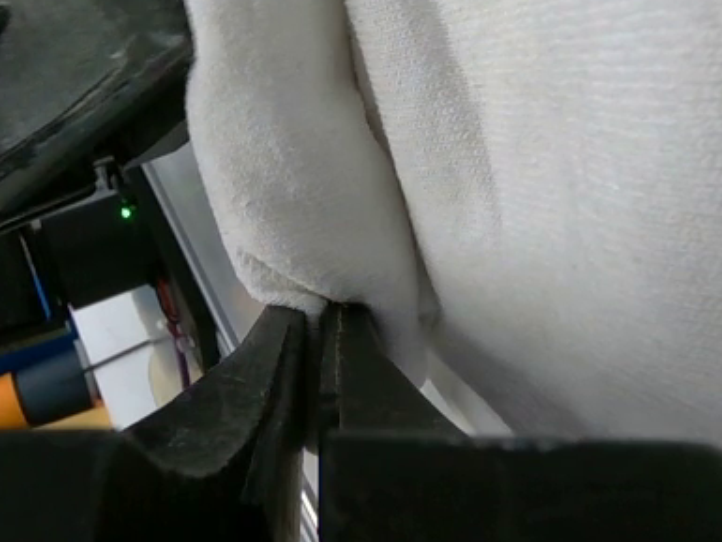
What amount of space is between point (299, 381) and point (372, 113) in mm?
52

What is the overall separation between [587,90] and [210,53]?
0.058 metres

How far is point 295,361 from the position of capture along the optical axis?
107mm

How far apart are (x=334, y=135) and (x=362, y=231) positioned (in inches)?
0.67

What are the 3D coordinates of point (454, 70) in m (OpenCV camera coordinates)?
(0.014, -0.029, 0.105)

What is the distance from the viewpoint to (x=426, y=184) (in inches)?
4.75

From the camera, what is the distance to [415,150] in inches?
4.66

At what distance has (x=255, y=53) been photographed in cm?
11.2

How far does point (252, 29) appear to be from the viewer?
111 mm

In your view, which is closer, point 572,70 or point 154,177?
point 572,70

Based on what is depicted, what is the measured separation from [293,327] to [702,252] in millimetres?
62

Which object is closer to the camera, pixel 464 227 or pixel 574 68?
pixel 574 68

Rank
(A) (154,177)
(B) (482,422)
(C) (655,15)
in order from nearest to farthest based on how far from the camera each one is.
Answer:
(C) (655,15), (B) (482,422), (A) (154,177)

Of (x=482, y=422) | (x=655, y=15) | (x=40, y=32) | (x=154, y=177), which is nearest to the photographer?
(x=655, y=15)

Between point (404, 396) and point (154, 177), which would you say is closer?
point (404, 396)

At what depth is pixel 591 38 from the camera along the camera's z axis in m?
0.080

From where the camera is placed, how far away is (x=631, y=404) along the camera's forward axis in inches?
3.91

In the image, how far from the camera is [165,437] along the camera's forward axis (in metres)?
0.075

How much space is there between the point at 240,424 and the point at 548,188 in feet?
0.162

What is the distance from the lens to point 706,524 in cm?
3.3

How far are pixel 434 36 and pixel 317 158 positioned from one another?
0.028 meters

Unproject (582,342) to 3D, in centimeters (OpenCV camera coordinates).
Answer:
(3.0, 1.0, 10.3)

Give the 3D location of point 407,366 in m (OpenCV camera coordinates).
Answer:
(0.009, 0.018, 0.142)
